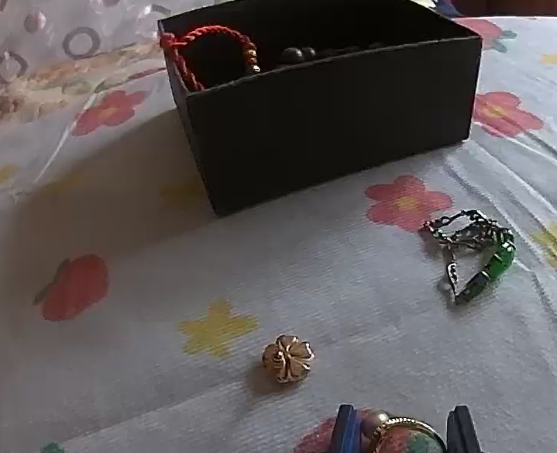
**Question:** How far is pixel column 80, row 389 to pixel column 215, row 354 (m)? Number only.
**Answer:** 0.051

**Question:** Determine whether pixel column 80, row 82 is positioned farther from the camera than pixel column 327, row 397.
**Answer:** yes

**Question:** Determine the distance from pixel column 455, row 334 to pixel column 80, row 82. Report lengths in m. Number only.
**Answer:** 1.213

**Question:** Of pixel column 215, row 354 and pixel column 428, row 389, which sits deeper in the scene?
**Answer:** pixel column 215, row 354

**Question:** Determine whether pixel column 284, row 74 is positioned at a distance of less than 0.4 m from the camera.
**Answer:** yes

